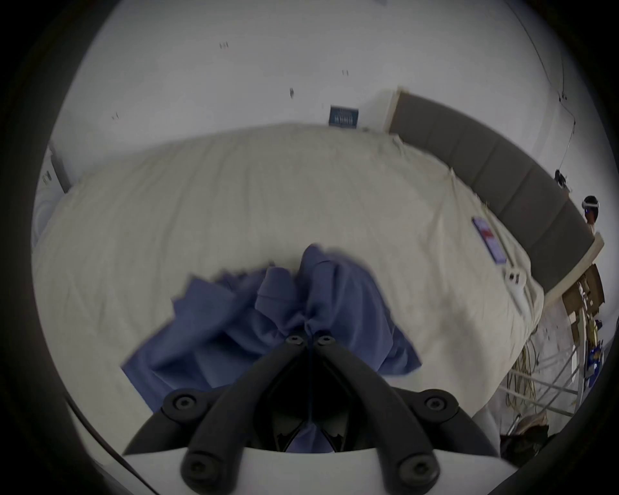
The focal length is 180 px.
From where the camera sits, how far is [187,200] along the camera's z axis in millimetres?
319

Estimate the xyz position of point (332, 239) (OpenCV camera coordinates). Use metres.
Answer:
(0.037, -0.014, 0.297)

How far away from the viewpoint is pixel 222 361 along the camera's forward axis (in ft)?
0.502

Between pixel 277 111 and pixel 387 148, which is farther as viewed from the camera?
pixel 277 111

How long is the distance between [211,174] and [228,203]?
0.146 m

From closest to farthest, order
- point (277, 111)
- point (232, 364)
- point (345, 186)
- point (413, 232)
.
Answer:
point (232, 364)
point (413, 232)
point (345, 186)
point (277, 111)

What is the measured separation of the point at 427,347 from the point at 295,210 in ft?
1.027

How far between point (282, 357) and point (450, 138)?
877 mm

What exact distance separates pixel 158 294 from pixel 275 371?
0.241 m

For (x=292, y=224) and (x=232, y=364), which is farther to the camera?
(x=292, y=224)

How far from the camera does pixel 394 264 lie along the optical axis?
279mm

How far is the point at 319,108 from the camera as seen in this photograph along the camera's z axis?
808 millimetres

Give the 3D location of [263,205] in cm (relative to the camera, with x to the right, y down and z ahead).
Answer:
(-8.8, -7.9, 32.9)

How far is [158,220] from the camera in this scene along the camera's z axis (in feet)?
0.908

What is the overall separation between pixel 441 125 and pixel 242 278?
90.1cm

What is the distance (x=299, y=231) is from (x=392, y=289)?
0.570ft

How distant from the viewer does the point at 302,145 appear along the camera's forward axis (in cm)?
54.2

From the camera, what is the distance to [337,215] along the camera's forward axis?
1.094ft

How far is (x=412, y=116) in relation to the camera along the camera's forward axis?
2.144 feet

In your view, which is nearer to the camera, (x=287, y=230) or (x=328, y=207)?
(x=287, y=230)

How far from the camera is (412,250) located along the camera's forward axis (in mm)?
302

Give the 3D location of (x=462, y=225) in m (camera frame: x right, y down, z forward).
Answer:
(0.398, -0.060, 0.369)

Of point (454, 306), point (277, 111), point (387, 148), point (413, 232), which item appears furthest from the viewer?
point (277, 111)
